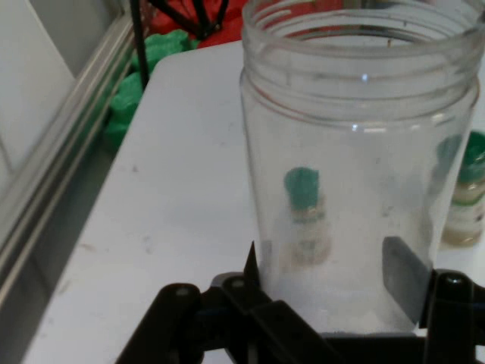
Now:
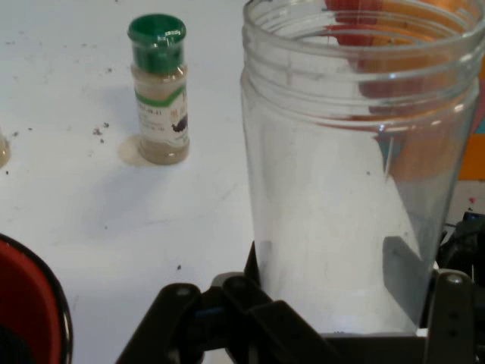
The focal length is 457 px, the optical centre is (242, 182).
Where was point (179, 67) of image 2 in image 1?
out of view
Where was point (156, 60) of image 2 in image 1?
[471, 174]
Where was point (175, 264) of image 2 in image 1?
out of view
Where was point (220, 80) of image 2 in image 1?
out of view
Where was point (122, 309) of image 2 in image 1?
out of view
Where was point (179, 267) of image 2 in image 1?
out of view
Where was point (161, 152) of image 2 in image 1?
[462, 236]
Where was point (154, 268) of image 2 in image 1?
out of view
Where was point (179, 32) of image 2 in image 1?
out of view
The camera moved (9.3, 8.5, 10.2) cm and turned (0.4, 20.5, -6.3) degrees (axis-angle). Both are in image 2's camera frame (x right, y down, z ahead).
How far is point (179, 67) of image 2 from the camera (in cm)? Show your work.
Match in image 1: out of view, so can't triangulate
Estimated depth: about 30.2 cm
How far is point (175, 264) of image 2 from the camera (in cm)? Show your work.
Match in image 1: out of view, so can't triangulate
Estimated depth: about 28.5 cm
